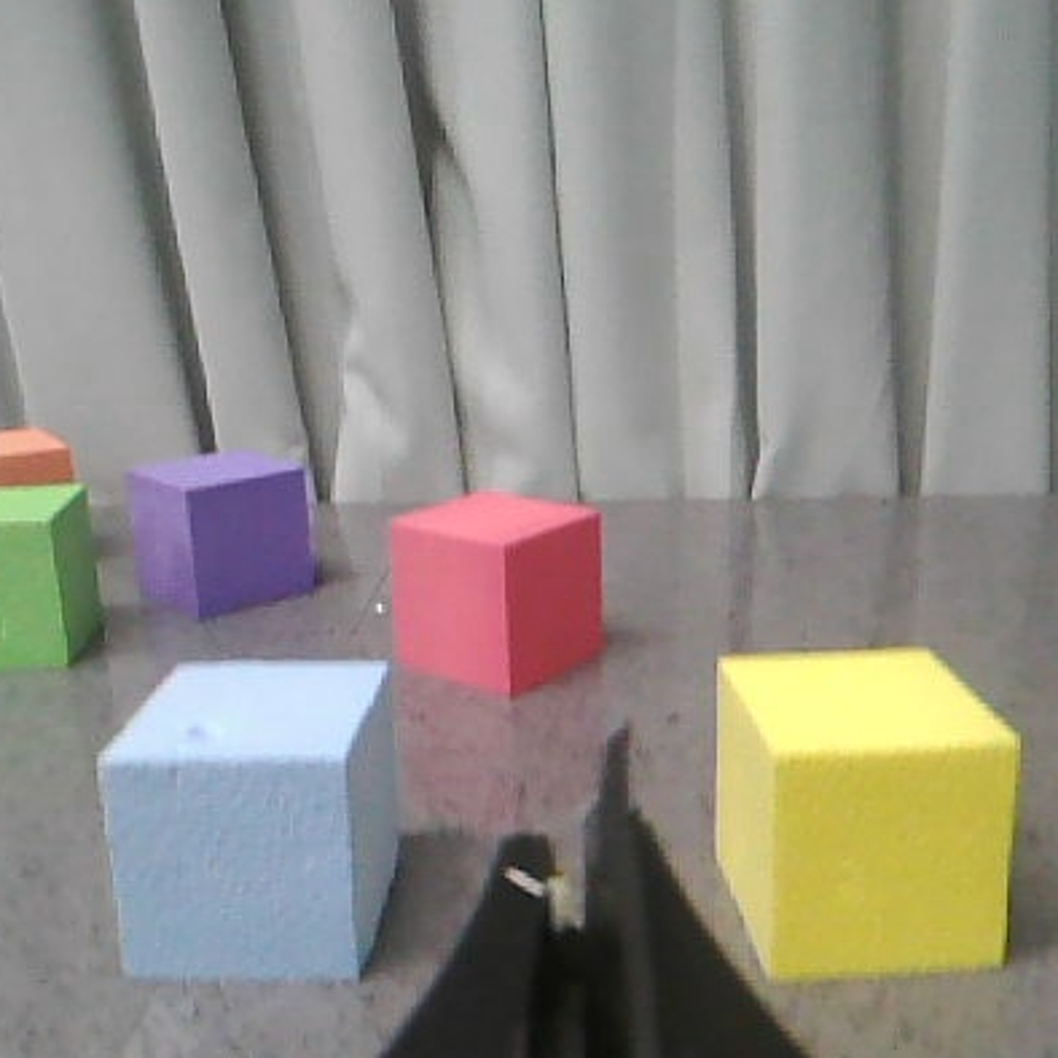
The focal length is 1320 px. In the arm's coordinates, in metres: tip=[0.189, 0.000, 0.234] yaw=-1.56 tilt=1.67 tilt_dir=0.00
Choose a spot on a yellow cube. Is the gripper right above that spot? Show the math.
Yellow cube: pixel (866, 828)
Spot straight below the gripper: below the picture
Gap right in the picture: about 0.064 m
Gap up in the picture: about 0.184 m
Picture right, in the arm's axes = (cos(yaw), sin(yaw)) = (cos(-1.56), sin(-1.56)) = (0.011, -1.000)
Picture up, in the arm's axes = (-sin(yaw), cos(yaw)) = (1.000, 0.011)
Move = gap right * picture right + gap up * picture up = 0.064 * (0.011, -1.000) + 0.184 * (1.000, 0.011) = (0.185, -0.062) m
Target = tip + move = (0.189, 0.000) + (0.185, -0.062) = (0.374, -0.062) m
Distance to move = sqrt(0.185^2 + (-0.062)^2) = 0.195 m
Lined up (within 0.02 m)? 0.195 >= 0.02, so no
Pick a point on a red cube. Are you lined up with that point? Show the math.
Red cube: pixel (495, 573)
Spot straight below the gripper: below the picture
Gap right in the picture: about -0.031 m
Gap up in the picture: about 0.364 m
Picture right, in the arm's axes = (cos(yaw), sin(yaw)) = (cos(-1.56), sin(-1.56)) = (0.011, -1.000)
Picture up, in the arm's axes = (-sin(yaw), cos(yaw)) = (1.000, 0.011)
Move = gap right * picture right + gap up * picture up = -0.031 * (0.011, -1.000) + 0.364 * (1.000, 0.011) = (0.364, 0.035) m
Target = tip + move = (0.189, 0.000) + (0.364, 0.035) = (0.553, 0.035) m
Distance to move = sqrt(0.364^2 + 0.035^2) = 0.366 m
Lined up (within 0.02 m)? 0.366 >= 0.02, so no
